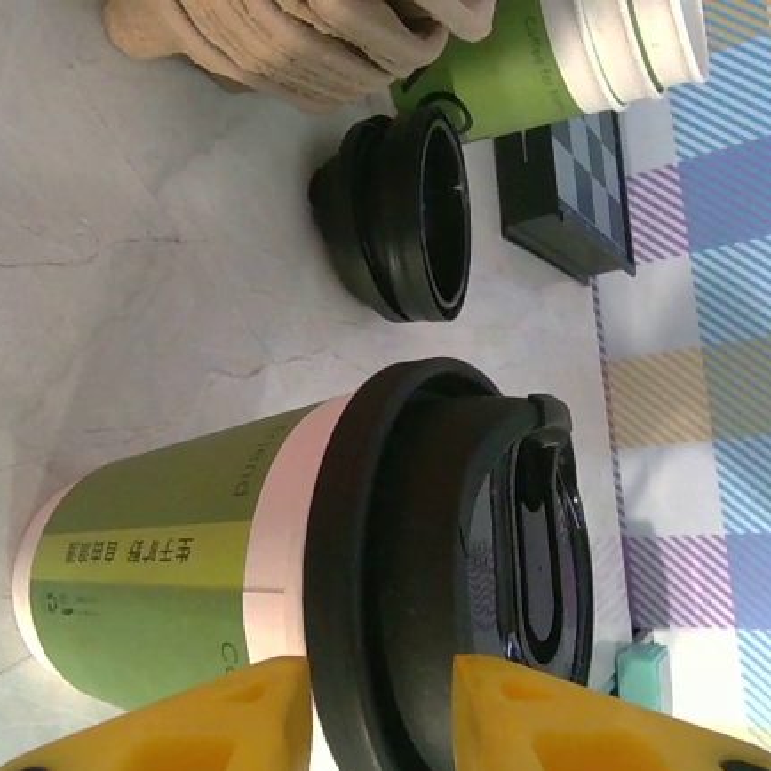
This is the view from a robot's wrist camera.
Q: From the gripper's fingertips, which is farther away: the lidless green cup or the loose black lid?
A: lidless green cup
Q: Gripper stays still; the coffee moves. Left or right in the image to align?
A: right
Q: What is the depth of the coffee relative to the lidless green cup, as seen from the camera: closer or farther?
A: closer
Q: In the image, should the loose black lid move up or down to reach the coffee?
A: down
